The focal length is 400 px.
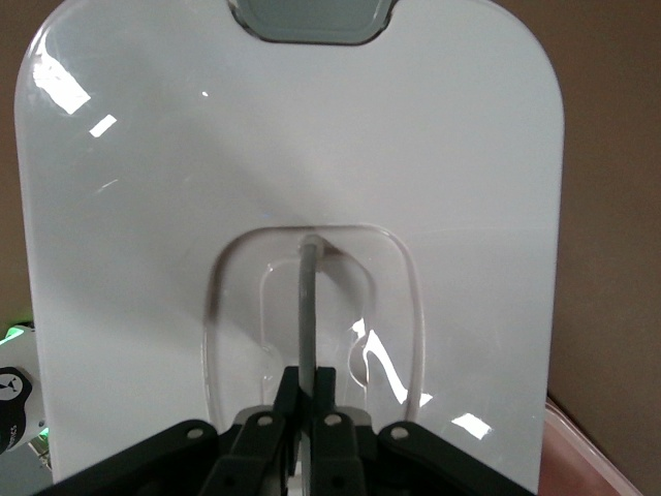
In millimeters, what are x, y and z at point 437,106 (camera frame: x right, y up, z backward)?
(48, 67, -185)

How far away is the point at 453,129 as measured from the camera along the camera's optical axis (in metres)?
0.19

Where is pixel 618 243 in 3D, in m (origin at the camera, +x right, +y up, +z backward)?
(0.312, 0.010, -0.435)

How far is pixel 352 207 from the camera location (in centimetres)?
19.3

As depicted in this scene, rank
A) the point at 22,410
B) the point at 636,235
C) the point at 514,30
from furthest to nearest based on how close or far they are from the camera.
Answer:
the point at 22,410 → the point at 636,235 → the point at 514,30

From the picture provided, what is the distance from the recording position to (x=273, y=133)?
0.18 metres

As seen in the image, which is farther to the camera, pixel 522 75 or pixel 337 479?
pixel 522 75

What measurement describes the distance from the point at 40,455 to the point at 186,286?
2.129 feet

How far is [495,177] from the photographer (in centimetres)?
19.1

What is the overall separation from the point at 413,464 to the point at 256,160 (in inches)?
5.47

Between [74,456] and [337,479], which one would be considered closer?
[337,479]

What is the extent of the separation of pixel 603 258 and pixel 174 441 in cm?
48.1

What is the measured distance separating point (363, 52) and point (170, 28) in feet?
0.27

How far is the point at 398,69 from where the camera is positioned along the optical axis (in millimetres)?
180

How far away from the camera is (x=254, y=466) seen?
0.297 ft

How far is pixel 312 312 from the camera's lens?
16.0 centimetres

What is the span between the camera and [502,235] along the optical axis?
0.639 ft

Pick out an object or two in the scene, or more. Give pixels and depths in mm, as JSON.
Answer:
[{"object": "lid", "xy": [289, 155], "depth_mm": 185}, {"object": "grey clip", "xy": [309, 19], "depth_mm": 172}]
